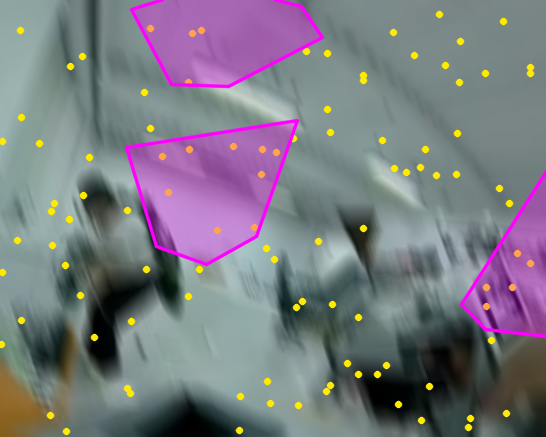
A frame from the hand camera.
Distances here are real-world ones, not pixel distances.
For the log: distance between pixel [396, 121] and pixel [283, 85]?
130 cm
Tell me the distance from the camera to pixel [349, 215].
528 cm
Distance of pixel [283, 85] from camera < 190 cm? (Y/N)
N
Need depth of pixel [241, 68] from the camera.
292 cm
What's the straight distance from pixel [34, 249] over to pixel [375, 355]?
155 cm
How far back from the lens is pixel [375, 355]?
25 cm
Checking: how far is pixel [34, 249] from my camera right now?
110 cm
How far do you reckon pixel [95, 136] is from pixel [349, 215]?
449 cm
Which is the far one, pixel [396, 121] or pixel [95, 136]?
Pixel [95, 136]
